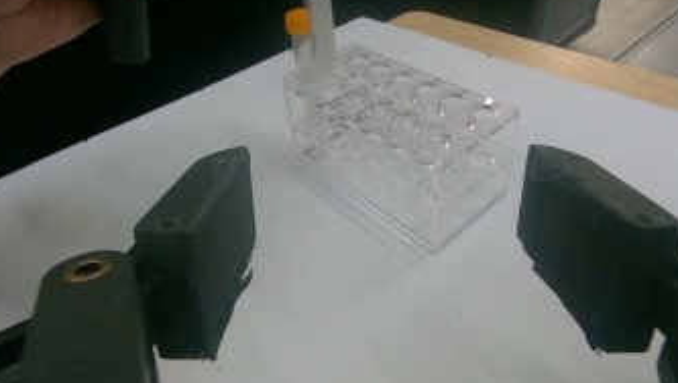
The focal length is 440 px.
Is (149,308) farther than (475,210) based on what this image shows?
No

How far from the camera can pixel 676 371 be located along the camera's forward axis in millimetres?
65

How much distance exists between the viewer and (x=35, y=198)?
377 millimetres

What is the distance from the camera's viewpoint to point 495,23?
4.750ft

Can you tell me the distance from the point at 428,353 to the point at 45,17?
0.264 m

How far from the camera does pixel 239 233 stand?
0.090 metres

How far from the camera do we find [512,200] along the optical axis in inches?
12.37

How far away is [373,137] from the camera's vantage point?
0.914ft

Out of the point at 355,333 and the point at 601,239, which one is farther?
the point at 355,333

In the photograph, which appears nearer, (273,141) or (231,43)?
(273,141)

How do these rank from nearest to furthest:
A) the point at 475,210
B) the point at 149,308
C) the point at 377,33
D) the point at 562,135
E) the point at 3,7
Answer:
the point at 149,308
the point at 3,7
the point at 475,210
the point at 562,135
the point at 377,33

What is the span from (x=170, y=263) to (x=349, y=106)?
0.779 feet

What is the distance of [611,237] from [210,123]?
409 mm

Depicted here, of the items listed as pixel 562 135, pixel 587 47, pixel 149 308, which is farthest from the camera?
pixel 587 47

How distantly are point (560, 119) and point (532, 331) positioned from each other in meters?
0.216

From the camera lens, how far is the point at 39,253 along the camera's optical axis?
32.8cm

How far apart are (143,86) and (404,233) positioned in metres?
0.529

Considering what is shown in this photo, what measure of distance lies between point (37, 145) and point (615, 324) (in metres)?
0.676

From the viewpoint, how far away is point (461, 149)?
0.250 metres

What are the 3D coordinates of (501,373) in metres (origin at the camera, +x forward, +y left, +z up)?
(0.225, -0.084, -0.093)

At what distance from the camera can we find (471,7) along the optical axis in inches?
54.22

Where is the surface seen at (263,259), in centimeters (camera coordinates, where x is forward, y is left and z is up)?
(30.1, 5.0, -4.6)

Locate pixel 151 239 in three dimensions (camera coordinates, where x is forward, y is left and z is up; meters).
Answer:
(0.071, 0.029, -0.007)
